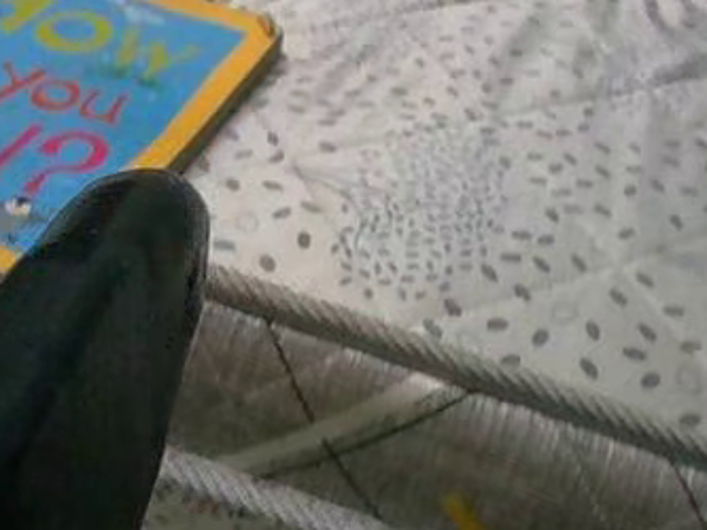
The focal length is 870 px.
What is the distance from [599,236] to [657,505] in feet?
0.363

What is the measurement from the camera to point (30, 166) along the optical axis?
31.9cm

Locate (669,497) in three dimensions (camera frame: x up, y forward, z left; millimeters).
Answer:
(-76, 285, -104)

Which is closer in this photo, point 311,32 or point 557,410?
point 557,410

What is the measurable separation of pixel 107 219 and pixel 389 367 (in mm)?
221

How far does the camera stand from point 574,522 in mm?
294

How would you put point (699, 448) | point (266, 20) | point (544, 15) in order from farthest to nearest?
point (544, 15), point (266, 20), point (699, 448)

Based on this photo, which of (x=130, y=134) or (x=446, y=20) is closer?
(x=130, y=134)

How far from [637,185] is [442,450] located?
157 mm

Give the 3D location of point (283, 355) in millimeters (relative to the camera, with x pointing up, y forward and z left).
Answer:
(-30, 304, 24)

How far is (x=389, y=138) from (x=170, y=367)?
0.295 m

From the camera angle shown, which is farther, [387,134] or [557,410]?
[387,134]

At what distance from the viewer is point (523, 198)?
360 mm

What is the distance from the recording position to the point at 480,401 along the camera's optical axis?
0.967 feet

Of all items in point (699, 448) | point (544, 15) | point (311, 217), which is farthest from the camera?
point (544, 15)

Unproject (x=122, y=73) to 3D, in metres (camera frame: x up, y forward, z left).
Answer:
(0.080, 0.364, 0.096)

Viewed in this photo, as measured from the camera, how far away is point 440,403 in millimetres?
296

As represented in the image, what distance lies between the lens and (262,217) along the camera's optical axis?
0.334 meters

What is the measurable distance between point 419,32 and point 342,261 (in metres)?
0.170

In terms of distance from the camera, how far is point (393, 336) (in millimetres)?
301

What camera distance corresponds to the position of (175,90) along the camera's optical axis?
0.362m

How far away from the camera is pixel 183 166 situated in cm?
34.2

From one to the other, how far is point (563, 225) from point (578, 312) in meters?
0.046
